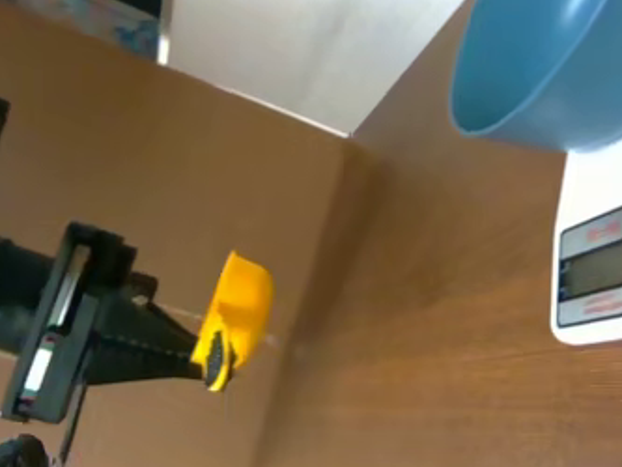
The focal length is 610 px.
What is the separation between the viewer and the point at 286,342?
1017 mm

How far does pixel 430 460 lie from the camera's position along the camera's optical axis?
0.423 metres

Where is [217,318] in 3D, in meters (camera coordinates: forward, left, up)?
(0.311, 0.047, -0.043)

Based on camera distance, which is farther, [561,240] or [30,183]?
[30,183]

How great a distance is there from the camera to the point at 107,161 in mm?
1040

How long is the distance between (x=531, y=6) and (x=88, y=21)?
38.12 inches

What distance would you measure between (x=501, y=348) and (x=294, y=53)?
0.703m

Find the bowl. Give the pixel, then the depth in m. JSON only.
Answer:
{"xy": [613, 8], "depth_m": 0.215}

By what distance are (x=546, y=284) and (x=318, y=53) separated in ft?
2.232

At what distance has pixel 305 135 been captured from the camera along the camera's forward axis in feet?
3.765

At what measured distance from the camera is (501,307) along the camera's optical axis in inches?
16.11

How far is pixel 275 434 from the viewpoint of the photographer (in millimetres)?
877

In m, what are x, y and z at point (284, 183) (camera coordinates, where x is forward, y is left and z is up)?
(1.105, 0.046, 0.089)

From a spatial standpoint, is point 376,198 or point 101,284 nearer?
point 101,284

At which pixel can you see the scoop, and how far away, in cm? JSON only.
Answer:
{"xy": [236, 318], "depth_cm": 31.3}

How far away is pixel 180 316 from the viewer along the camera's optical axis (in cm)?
99.0

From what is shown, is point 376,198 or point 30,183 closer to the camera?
point 376,198

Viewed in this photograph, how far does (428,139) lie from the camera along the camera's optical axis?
2.280ft

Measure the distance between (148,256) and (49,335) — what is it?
724 mm
